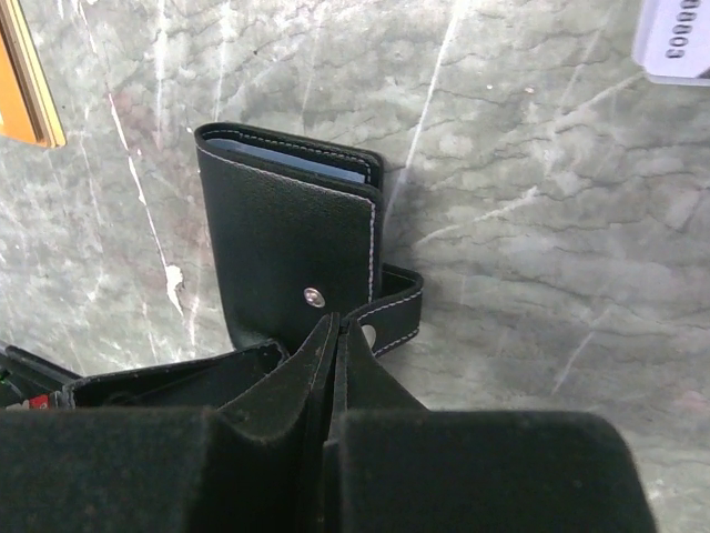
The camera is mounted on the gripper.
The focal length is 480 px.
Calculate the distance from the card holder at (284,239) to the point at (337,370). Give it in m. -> 0.080 m.
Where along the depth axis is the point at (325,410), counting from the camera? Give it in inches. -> 3.1 in.
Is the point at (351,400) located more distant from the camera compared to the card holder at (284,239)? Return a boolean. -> False
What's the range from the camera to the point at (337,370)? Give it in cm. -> 9.8 cm.
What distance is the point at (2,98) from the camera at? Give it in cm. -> 22.9 cm.
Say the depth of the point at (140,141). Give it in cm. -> 20.9 cm.
